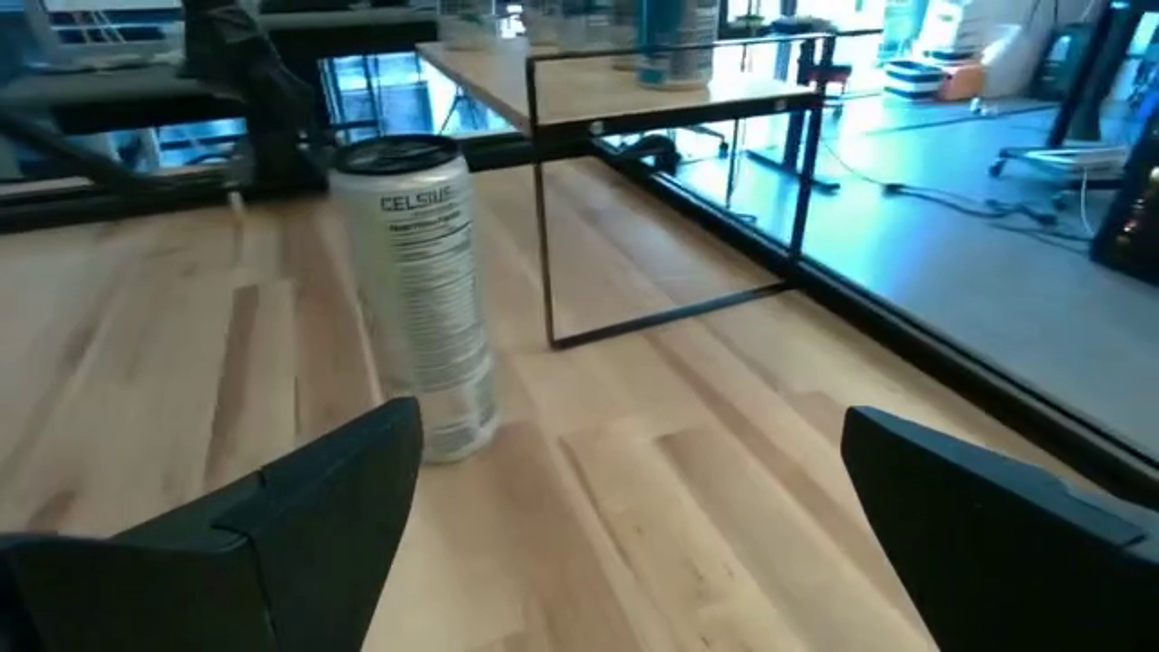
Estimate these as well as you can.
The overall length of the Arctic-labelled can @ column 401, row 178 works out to 16 centimeters.
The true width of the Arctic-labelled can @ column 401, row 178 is 5 centimeters.
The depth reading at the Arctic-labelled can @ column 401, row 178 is 23 centimeters.
